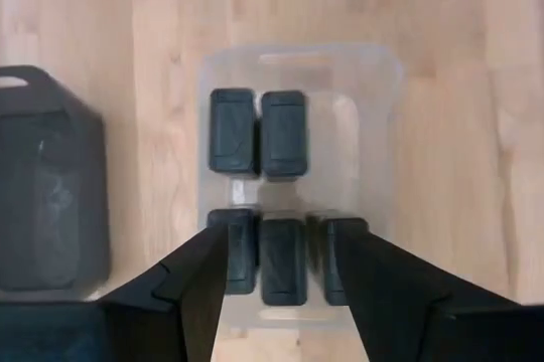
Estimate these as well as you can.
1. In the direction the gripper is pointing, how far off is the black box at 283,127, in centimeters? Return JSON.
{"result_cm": 12.0}
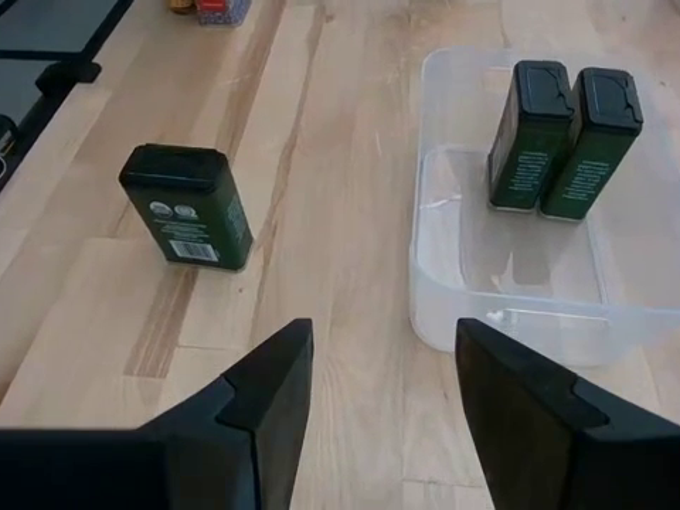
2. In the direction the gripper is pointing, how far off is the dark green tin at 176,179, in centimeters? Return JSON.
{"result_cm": 15.1}
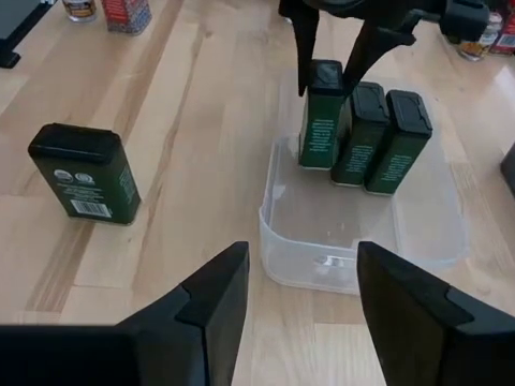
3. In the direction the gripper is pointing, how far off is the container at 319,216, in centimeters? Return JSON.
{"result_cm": 20.2}
